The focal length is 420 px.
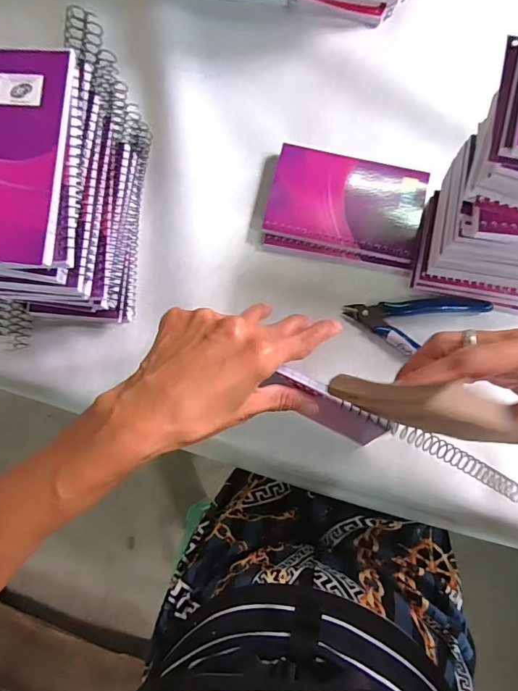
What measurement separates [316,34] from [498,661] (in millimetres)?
1610

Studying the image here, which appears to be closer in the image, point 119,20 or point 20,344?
point 20,344

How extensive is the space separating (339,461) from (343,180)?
244 millimetres

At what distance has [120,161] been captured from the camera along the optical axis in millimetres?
364

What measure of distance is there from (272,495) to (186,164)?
0.350m

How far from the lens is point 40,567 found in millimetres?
1072

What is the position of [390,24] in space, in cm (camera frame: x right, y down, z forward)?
(12.1, -28.4, 45.3)

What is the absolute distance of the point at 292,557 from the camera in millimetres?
407

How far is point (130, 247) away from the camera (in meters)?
0.383

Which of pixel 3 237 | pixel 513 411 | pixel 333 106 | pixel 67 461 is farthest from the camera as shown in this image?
pixel 333 106

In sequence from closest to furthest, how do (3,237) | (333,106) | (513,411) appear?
(513,411) < (3,237) < (333,106)

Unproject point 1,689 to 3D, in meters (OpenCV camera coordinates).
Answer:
(-0.671, 0.898, 0.948)

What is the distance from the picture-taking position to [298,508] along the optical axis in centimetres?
46.0

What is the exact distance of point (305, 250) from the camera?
1.295 feet

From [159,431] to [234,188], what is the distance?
0.262m

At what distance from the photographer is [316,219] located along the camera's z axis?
391 millimetres

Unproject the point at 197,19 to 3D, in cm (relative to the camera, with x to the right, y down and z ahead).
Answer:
(-5.8, -29.4, 46.4)

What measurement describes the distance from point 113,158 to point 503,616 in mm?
1563

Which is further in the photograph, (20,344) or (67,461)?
(20,344)

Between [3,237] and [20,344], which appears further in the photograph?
[20,344]

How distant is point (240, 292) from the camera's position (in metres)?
0.387

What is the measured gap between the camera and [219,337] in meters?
0.248

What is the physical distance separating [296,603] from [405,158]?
0.398 meters
